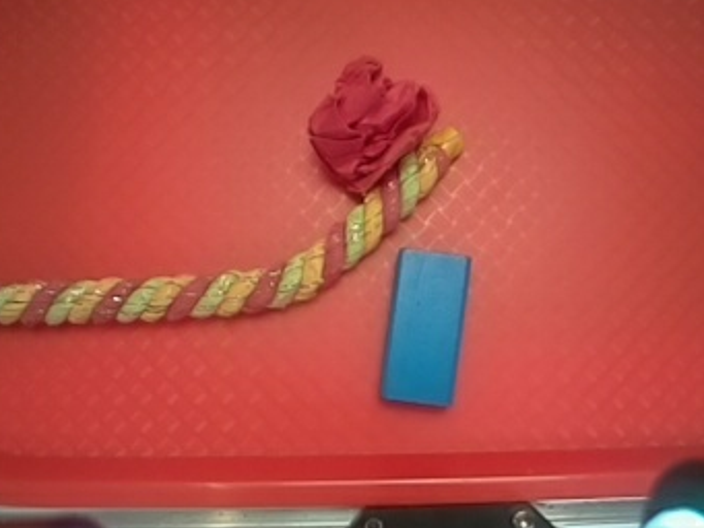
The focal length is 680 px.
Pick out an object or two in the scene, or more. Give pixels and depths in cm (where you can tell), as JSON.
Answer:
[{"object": "dark red wad", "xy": [372, 124], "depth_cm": 26.1}, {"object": "red tray", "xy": [659, 64], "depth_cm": 28.7}, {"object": "multicolored rope", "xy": [195, 291]}, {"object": "small blue block", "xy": [426, 331], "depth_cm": 26.6}]

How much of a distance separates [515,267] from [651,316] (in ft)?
0.198

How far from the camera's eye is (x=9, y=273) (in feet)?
0.945

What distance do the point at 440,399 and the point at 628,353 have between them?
0.265 ft

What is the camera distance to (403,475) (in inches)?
10.19

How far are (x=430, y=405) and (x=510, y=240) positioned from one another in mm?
76

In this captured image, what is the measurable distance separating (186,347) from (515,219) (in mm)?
145

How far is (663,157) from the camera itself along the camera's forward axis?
28.1cm

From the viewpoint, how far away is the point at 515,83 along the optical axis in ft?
0.948

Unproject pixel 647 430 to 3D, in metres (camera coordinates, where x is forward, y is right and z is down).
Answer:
(0.266, 0.120, 0.067)

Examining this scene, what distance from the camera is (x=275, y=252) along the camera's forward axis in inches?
11.18

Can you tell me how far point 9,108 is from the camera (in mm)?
298

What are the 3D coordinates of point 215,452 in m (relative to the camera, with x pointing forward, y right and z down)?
(0.274, -0.056, 0.076)

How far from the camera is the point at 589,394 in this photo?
26.9cm

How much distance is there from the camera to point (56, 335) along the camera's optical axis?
11.16 inches
